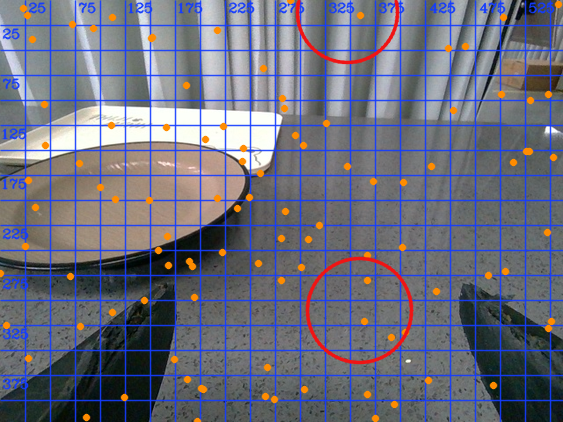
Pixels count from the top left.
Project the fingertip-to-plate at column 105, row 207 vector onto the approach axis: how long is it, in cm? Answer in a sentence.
Looking down the gripper's axis, the fingertips are behind the plate at column 105, row 207 by 21.4 cm.

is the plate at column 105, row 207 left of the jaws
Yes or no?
yes

